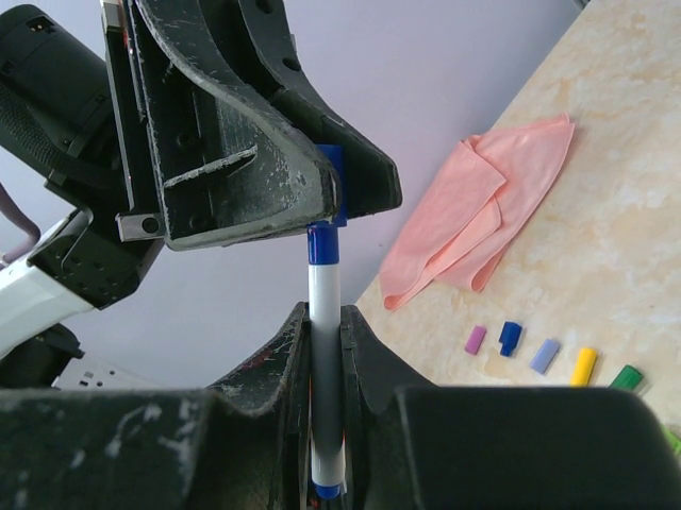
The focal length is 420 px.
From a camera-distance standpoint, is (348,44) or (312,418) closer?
(312,418)

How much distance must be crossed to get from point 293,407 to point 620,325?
0.347 metres

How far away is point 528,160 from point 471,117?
216mm

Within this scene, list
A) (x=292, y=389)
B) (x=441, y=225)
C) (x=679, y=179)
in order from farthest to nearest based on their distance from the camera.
(x=441, y=225)
(x=679, y=179)
(x=292, y=389)

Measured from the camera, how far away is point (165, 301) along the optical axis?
29.87 inches

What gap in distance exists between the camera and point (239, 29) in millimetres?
158

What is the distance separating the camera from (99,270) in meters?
0.259

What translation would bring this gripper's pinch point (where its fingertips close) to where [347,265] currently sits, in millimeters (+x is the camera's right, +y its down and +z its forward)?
(17, -8, 637)

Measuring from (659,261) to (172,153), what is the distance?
36.6 cm

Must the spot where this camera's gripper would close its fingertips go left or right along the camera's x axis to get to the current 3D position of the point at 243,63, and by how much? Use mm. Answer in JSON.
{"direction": "left", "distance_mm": 33}

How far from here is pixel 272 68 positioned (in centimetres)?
14.6

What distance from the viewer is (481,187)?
58.0 centimetres

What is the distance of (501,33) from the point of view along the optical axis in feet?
2.168

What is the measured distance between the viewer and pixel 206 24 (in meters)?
0.158

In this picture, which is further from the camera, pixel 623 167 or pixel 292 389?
pixel 623 167

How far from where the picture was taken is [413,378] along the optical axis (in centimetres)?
8.3

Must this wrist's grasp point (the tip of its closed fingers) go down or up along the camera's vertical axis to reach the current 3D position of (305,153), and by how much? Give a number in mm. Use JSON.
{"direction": "up", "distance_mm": 46}

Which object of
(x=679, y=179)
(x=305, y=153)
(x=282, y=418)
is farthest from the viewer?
(x=679, y=179)

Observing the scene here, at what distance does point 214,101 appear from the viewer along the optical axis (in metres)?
0.138

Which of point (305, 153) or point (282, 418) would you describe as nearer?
point (282, 418)

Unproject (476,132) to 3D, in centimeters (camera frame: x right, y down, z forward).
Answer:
(23.6, -21.9, 72.1)

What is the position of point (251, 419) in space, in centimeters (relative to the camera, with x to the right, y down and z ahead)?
(-0.9, 1.6, 4.1)

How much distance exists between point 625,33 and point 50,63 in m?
0.598

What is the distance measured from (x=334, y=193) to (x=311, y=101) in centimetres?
4.9

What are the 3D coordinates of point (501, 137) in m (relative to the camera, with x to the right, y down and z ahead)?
(0.235, -0.177, 0.605)

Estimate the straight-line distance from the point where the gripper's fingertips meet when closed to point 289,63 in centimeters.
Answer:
9.6

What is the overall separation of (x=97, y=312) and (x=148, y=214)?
0.705 meters
